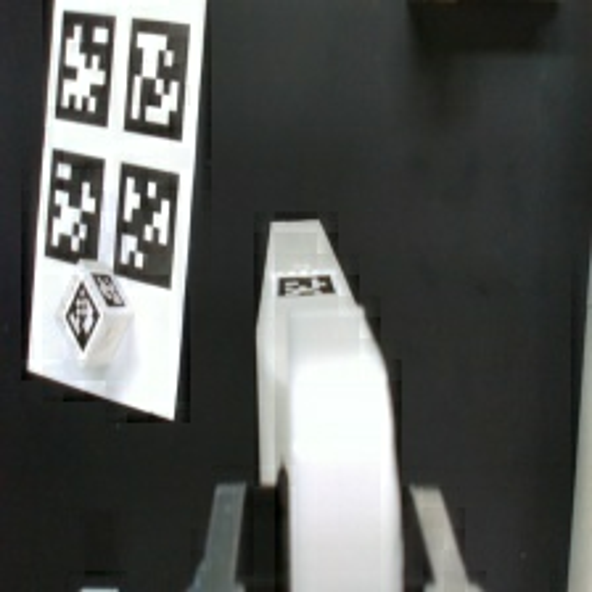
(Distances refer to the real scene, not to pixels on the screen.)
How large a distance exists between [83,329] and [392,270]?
209mm

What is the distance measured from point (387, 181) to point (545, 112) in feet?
0.310

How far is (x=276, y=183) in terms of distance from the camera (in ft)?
0.943

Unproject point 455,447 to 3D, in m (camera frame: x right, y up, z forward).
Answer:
(0.096, -0.055, 0.259)

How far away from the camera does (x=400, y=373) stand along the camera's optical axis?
0.876 ft

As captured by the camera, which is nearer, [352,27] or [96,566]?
[352,27]

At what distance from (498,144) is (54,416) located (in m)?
0.336

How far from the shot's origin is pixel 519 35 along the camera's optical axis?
25.4cm

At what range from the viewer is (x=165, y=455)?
30.4 cm

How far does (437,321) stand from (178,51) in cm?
21.0

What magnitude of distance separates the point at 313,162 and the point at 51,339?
0.219 metres

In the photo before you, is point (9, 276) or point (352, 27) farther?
point (9, 276)

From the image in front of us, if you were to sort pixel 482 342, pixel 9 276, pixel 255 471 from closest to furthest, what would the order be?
1. pixel 482 342
2. pixel 255 471
3. pixel 9 276

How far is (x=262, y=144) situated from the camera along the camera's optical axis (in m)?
0.290

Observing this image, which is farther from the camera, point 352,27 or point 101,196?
point 101,196

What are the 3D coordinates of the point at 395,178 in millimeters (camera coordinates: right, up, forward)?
(61, 41, 269)

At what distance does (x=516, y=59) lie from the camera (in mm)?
254

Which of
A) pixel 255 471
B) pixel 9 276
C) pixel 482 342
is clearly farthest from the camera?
pixel 9 276

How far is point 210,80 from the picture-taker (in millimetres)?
299

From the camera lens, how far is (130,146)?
313 mm

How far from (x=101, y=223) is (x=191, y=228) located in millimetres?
74

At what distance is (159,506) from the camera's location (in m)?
0.305

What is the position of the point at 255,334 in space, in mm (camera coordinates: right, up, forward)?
(-31, -17, 290)
